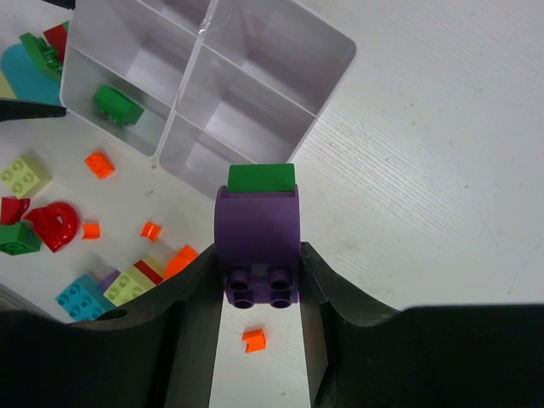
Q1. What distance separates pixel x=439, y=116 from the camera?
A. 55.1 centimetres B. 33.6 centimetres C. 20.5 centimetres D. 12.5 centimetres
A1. B.

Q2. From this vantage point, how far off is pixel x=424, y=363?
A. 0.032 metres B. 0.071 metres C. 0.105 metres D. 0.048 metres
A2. A.

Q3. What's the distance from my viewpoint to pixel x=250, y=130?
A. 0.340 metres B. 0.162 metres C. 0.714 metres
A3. A.

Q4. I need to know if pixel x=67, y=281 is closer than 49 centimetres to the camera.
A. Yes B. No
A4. A.

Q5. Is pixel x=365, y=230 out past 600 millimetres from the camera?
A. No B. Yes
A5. A.

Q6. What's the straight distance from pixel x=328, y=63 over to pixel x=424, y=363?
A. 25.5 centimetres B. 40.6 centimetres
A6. A.

